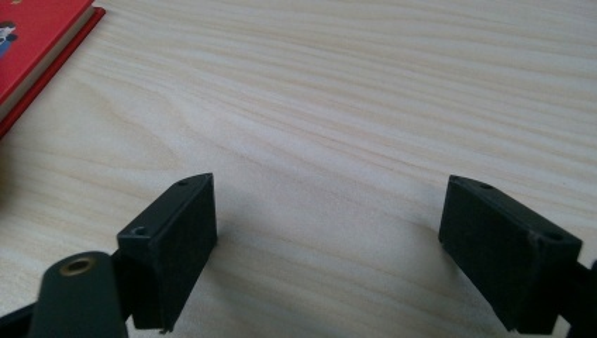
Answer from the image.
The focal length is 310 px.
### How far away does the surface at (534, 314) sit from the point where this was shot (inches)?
Depth: 2.5 inches.

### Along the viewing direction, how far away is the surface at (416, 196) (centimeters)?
11.1 centimeters or so.

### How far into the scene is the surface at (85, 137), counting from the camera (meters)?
Estimated at 0.124 meters.

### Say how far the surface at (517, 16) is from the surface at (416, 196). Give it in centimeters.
Around 12.7 centimeters.

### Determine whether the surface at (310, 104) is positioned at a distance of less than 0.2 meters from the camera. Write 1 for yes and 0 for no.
1

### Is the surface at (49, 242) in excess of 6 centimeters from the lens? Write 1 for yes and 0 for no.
1

